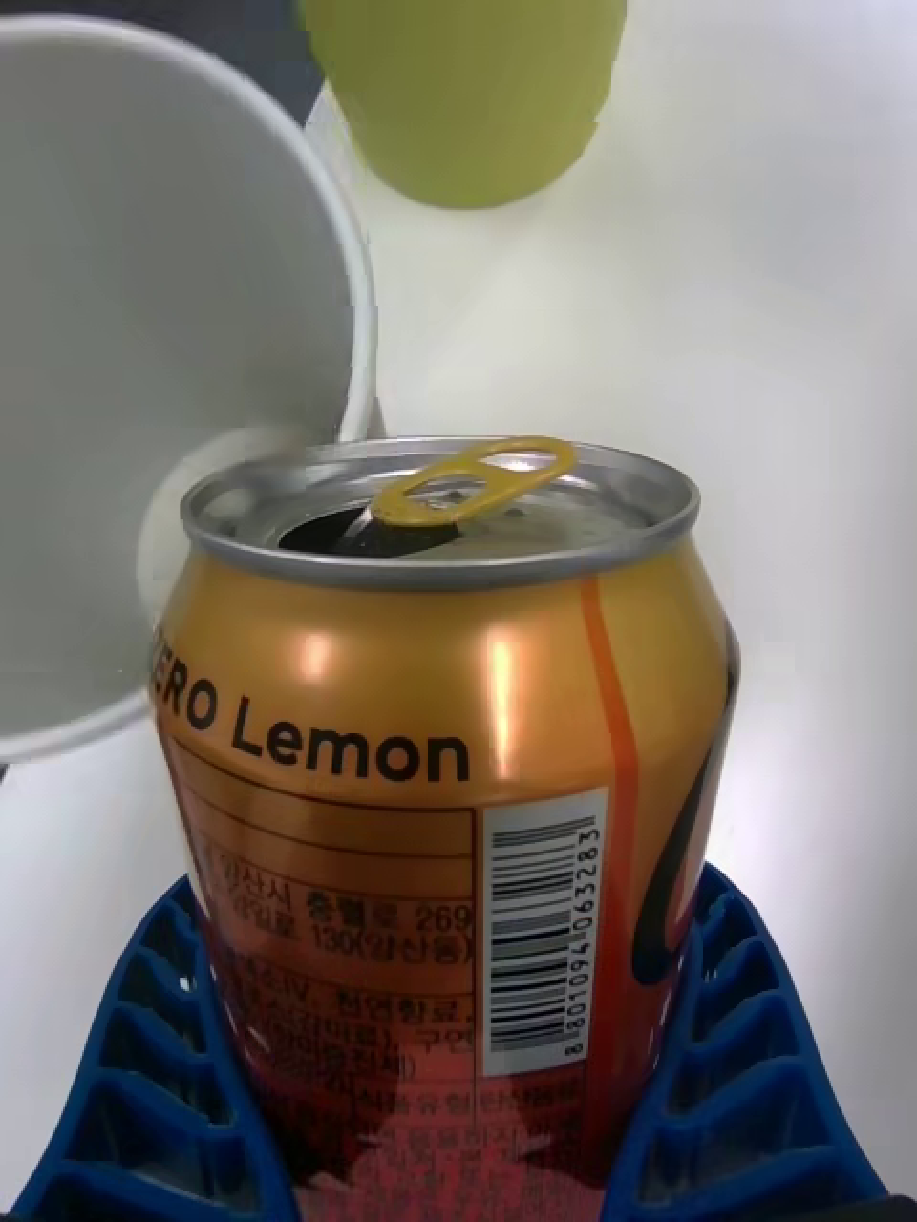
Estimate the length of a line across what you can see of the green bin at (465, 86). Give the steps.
Physical size ~ 15.1 cm
Edges: (339, 105), (602, 105)
Size in pixels = 602 - 339 = 263 px
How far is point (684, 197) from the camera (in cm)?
44.5
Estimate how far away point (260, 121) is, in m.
0.21
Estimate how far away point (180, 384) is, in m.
0.37
